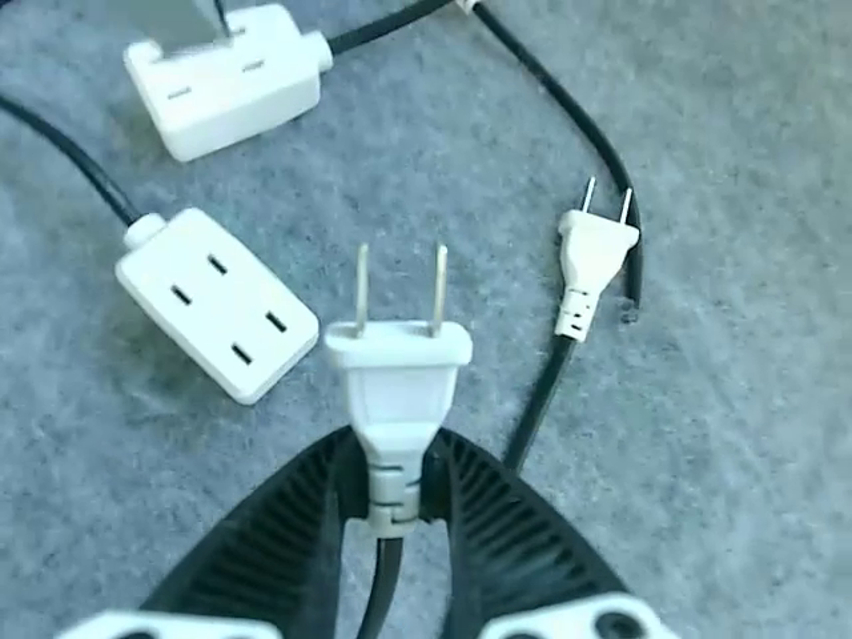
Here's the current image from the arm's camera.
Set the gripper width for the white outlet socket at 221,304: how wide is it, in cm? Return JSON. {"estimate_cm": 3.0}
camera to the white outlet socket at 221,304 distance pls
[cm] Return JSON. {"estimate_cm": 15.7}
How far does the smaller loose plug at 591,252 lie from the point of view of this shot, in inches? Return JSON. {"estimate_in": 7.3}
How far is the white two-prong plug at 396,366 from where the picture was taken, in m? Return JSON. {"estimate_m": 0.106}
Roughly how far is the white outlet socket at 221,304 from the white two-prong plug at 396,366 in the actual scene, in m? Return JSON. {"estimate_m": 0.073}
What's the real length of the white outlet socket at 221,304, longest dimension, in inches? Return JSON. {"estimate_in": 2.2}
